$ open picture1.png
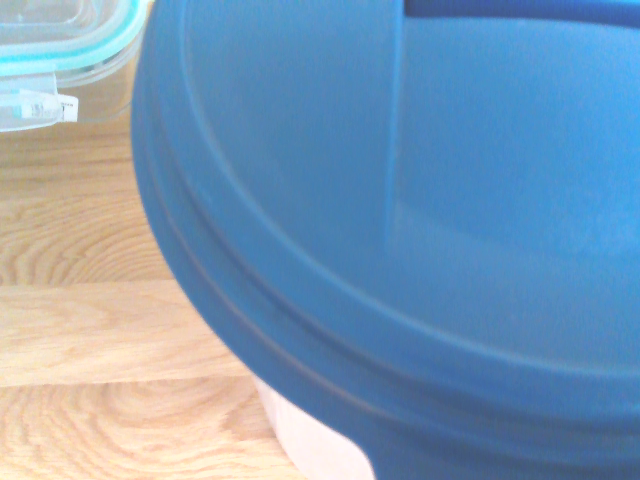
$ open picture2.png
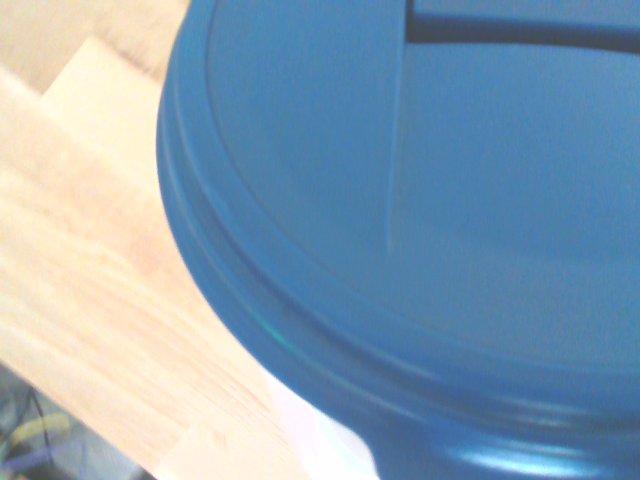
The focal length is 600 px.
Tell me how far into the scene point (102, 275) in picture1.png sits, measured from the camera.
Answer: 304 mm
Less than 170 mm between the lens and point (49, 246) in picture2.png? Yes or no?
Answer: no
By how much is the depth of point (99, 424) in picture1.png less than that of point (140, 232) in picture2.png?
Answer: 112 mm
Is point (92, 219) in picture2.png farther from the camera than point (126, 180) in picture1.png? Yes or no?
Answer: yes
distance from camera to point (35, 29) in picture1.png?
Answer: 287 mm
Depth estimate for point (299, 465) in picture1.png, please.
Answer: 260 mm
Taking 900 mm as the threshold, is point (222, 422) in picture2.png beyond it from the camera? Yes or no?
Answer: no
